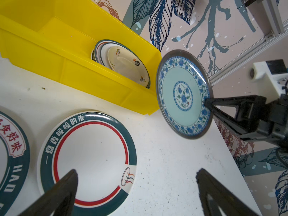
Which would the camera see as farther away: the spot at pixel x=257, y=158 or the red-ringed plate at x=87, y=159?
It's the spot at pixel x=257, y=158.
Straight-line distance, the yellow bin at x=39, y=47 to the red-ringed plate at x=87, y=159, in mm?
About 204 mm, straight-line.
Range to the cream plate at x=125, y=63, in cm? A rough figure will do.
Maybe 40 cm.
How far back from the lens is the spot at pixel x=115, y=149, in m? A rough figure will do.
Approximately 0.27 m.
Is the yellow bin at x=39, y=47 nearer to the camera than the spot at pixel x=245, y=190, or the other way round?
The yellow bin at x=39, y=47 is closer to the camera.
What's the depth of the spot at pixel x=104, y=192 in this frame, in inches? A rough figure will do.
9 in.
